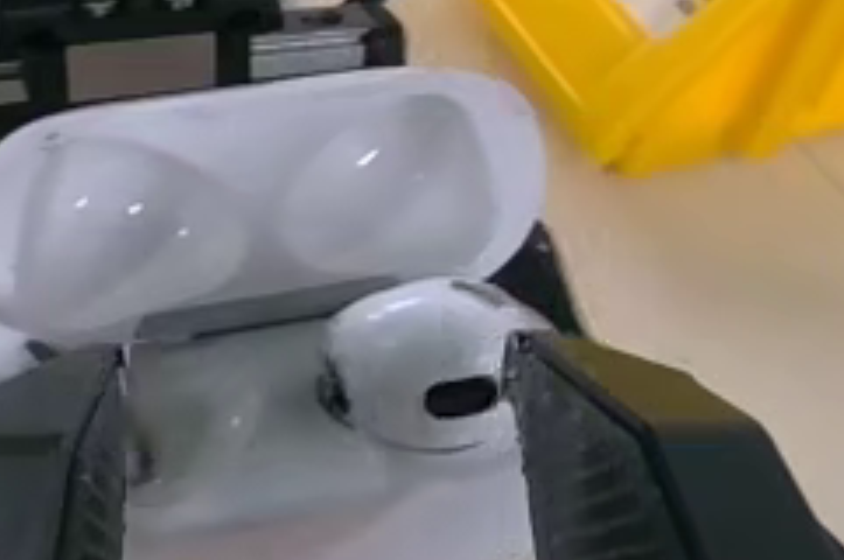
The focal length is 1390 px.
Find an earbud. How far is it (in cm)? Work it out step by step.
Pixel: (418, 351)
Edge pixels: (436, 281), (436, 449)
Size in the image = 449 − 281 = 168 px
True size ≈ 1.7 cm
Depth = focal length × true size / size in the image = 1390 × 1.7 / 168 = 14.1 cm
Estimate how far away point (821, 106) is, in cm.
39.4
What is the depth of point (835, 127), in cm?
41.0
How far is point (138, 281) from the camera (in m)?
0.128
